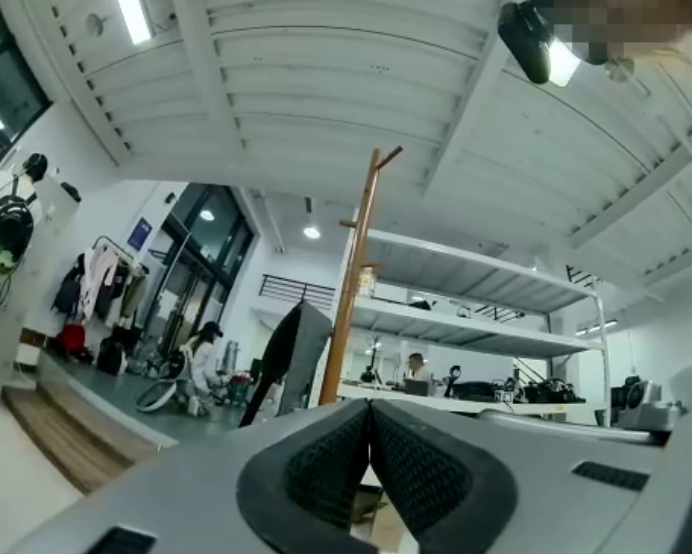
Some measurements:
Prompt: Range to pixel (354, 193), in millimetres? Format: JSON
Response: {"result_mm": 2172}

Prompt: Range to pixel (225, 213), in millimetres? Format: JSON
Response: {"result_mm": 5615}

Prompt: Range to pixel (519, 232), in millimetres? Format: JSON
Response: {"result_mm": 2213}

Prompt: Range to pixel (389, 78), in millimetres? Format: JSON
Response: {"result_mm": 1339}

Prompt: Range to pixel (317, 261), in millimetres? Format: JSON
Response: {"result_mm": 7658}

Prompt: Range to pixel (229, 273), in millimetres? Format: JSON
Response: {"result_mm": 6322}

